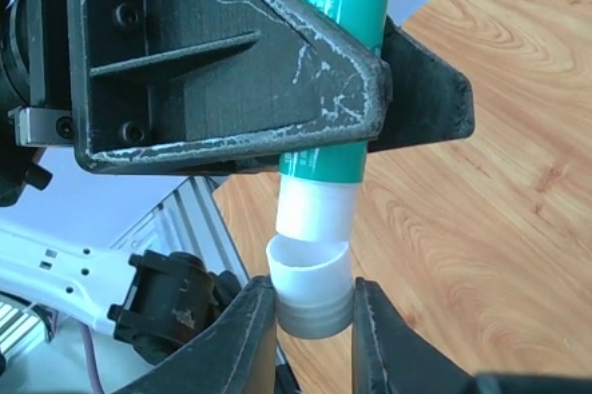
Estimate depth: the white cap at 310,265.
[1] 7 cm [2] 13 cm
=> [2]
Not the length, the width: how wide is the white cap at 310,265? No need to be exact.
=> 2 cm
